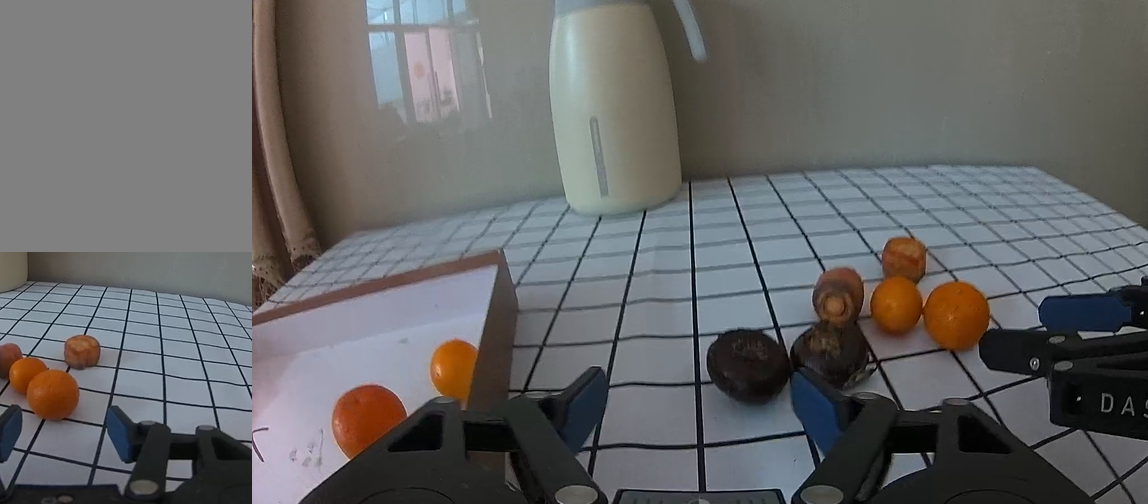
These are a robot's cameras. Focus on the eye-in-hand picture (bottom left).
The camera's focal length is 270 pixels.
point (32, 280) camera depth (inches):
20
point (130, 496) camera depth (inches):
2
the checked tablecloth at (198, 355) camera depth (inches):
12
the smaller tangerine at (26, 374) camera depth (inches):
8
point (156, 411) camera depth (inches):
9
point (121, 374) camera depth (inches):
10
